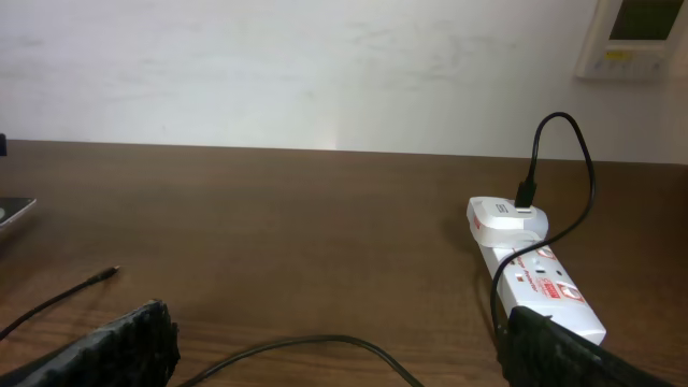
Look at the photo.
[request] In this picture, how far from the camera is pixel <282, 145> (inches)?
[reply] 24.7 inches
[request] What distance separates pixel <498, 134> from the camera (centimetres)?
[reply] 59.5 centimetres
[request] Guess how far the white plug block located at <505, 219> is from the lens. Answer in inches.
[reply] 13.5 inches
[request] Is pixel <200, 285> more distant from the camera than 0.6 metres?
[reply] no
